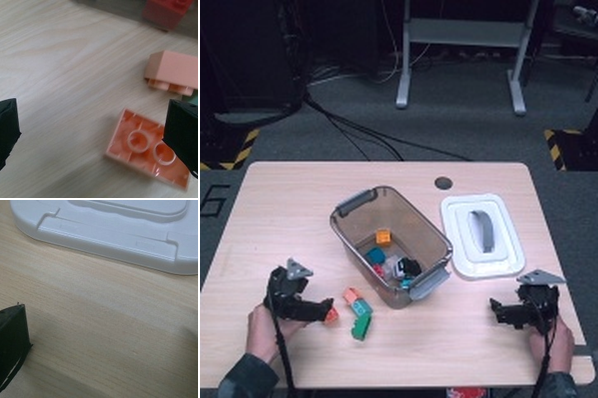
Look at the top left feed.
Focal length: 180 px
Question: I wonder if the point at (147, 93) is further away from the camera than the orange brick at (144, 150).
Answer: yes

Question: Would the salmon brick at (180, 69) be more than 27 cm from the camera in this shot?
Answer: no

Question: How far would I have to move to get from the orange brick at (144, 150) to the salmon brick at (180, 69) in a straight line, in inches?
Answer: 2.3 in

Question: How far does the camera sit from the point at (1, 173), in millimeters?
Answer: 115 mm

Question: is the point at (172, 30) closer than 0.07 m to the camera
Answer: no

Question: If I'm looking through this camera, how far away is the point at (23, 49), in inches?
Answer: 5.9 in

